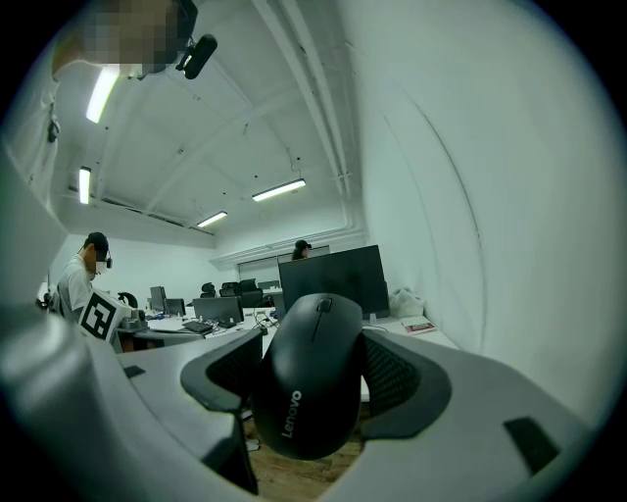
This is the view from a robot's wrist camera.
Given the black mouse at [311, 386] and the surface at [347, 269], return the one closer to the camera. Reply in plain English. Of the black mouse at [311, 386] and the surface at [347, 269], the one in front from the camera's view is the black mouse at [311, 386].
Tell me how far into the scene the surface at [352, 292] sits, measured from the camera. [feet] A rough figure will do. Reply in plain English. The camera sees the surface at [352, 292] at a depth of 3 feet.
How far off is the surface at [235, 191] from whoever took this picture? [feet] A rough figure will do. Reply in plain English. From where the picture was taken, the surface at [235, 191] is about 11 feet away.
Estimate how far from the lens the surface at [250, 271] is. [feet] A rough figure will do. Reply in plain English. In this image, the depth of the surface at [250, 271] is roughly 16 feet.
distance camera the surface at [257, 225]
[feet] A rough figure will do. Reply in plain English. As far as I can tell, the surface at [257, 225] is 14 feet from the camera.
